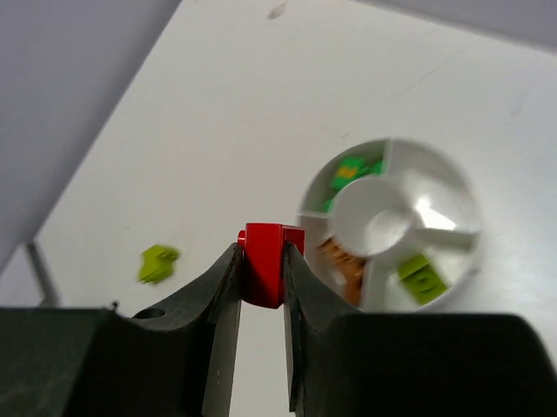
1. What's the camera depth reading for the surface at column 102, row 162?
about 69.1 centimetres
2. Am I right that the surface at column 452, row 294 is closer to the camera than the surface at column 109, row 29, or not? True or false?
true
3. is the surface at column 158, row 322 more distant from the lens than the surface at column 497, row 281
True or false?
false
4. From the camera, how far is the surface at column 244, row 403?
about 40.2 centimetres
